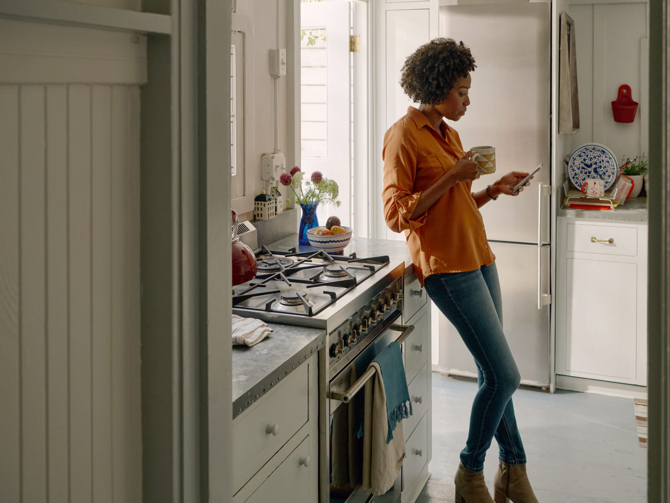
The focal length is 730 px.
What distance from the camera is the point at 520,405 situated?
3.70 metres

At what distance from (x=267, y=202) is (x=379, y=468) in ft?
3.92

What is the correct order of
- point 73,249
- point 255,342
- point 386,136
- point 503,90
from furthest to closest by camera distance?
point 503,90, point 386,136, point 255,342, point 73,249

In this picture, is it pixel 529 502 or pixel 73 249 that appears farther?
pixel 529 502

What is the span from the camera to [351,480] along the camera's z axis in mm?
2111

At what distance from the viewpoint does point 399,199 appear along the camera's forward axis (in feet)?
7.69

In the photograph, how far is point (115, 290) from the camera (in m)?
1.14

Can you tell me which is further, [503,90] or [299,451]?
[503,90]

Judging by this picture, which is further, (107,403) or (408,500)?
(408,500)

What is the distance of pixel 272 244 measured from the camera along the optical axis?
298cm

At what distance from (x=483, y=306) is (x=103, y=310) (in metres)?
1.56

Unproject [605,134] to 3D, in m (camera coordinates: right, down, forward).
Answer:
(1.58, -0.68, 4.23)

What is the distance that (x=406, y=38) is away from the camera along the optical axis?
4155 millimetres

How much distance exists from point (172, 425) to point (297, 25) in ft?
7.56

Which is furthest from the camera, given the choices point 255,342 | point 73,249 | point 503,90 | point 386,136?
point 503,90

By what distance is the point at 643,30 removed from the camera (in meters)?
4.08

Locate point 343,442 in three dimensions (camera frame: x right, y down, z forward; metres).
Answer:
(0.02, 0.55, 2.08)

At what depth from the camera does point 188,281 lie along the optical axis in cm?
119

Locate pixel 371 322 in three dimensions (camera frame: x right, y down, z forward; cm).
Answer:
(11, 22, 223)

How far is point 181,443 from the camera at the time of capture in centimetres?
121

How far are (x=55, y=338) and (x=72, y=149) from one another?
27 centimetres

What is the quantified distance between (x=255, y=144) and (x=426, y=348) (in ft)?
3.48

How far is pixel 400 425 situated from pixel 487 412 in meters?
0.35
